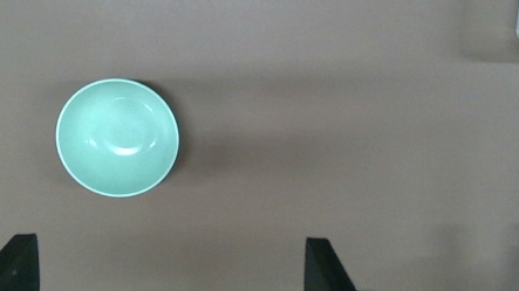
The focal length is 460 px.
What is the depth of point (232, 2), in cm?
52.2
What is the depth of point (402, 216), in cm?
56.1
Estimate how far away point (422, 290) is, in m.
0.58
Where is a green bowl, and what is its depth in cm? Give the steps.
Location: (117, 132)
Edge pixels: (56, 137), (178, 137)
Size in the image = 178 − 56 = 122 px
Physical size ≈ 13.6 cm
Distance = focal length × physical size ÷ size in the image = 460 × 13.6 ÷ 122 = 51.3 cm
